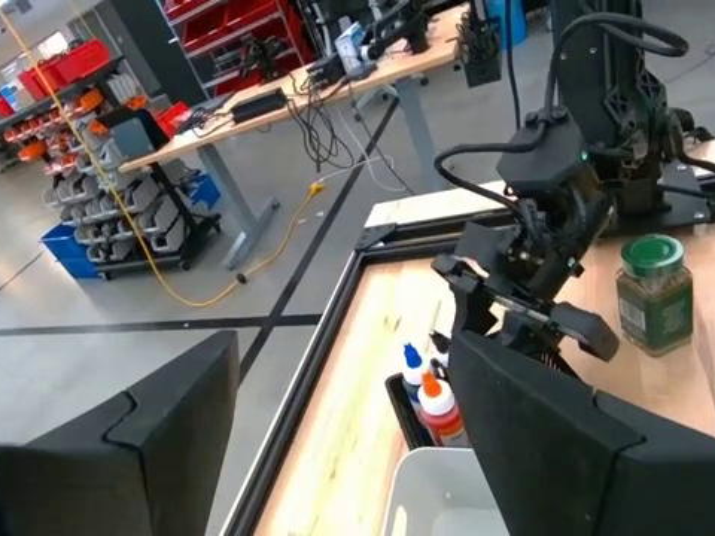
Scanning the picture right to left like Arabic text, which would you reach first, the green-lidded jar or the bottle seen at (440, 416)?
The green-lidded jar
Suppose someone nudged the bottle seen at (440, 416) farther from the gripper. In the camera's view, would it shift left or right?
Right
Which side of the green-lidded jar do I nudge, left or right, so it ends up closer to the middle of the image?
Right
